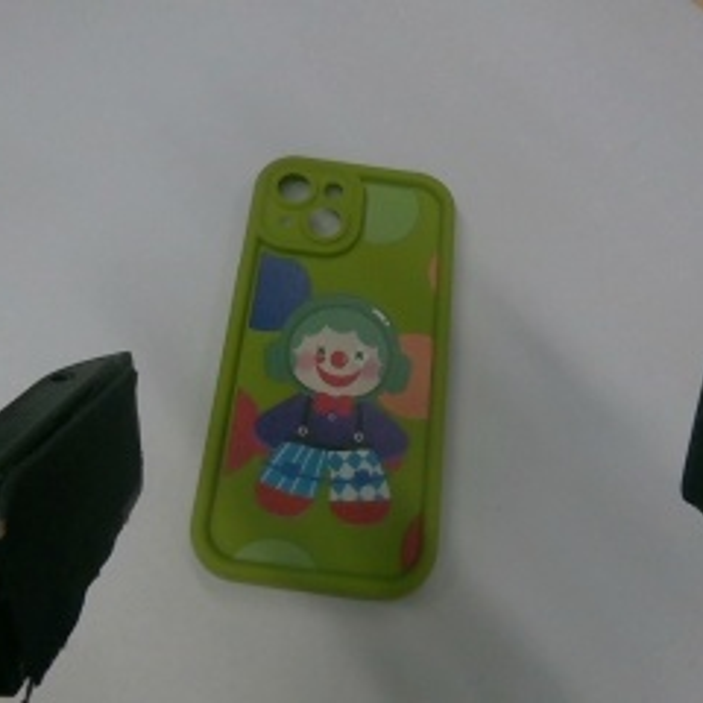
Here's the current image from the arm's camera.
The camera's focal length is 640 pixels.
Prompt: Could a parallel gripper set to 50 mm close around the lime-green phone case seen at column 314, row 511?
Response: No

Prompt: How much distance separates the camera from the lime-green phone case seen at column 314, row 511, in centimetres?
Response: 19.5 cm

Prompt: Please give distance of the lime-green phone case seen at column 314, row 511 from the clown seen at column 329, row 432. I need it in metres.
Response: 0.025 m

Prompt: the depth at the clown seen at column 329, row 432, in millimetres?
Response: 204 mm

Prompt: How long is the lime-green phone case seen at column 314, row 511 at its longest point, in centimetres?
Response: 14.7 cm

